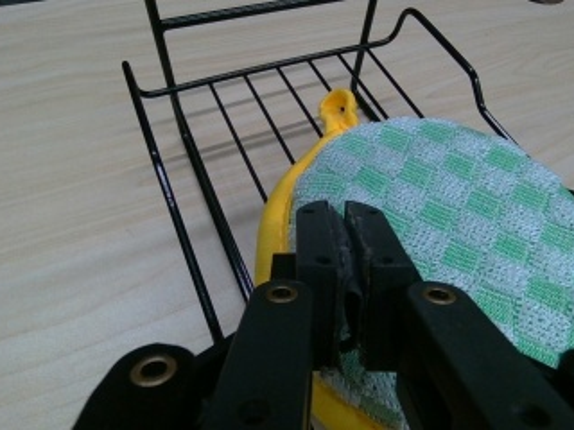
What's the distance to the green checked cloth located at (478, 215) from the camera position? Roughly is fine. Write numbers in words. Twelve centimetres
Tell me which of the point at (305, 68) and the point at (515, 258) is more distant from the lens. The point at (305, 68)
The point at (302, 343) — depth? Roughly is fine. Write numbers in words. Six centimetres
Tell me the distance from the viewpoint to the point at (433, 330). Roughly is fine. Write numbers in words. Six centimetres
